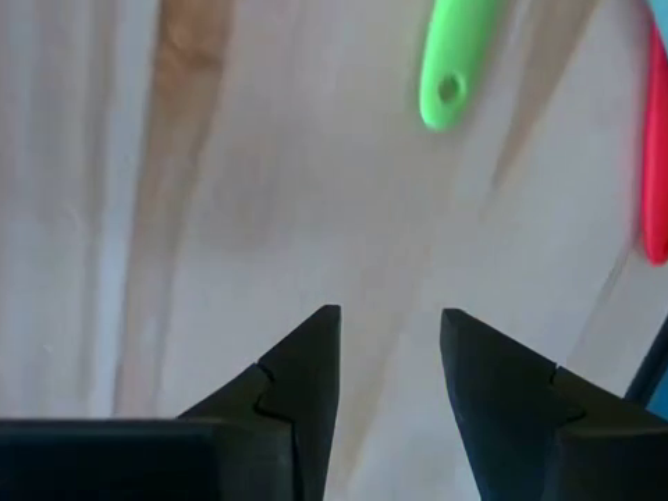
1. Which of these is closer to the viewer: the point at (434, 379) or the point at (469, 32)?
The point at (469, 32)
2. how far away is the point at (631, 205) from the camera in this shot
Around 16.8 centimeters
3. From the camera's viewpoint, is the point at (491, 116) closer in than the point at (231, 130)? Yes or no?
No
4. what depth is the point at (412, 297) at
Around 15.2 centimeters
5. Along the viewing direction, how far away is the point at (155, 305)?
Around 12.5 centimeters
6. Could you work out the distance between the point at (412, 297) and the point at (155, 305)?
Around 8.0 centimeters
